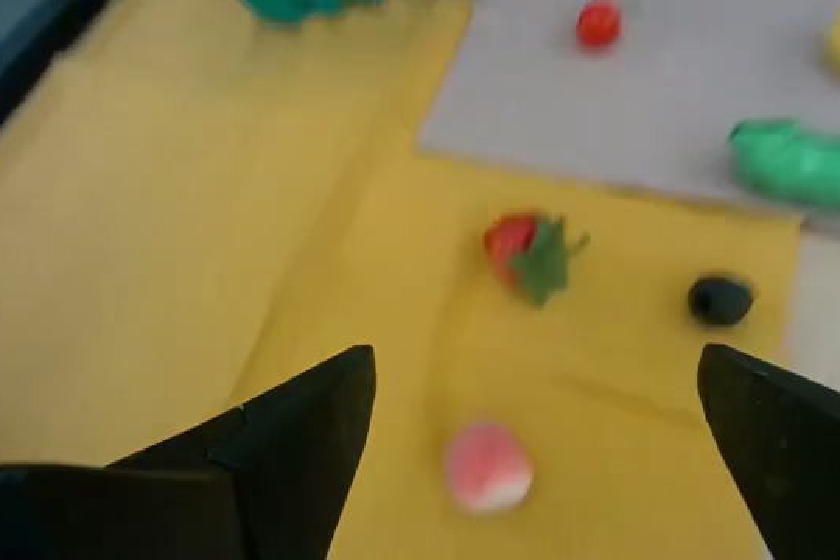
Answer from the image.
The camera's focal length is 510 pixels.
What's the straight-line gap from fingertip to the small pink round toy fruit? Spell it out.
eight centimetres
